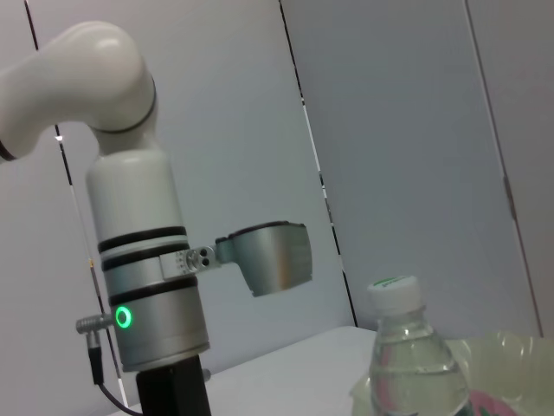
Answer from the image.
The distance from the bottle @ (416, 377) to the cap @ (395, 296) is 5.0 cm.
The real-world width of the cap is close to 3.0 cm.
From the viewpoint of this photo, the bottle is 31.8 cm away.
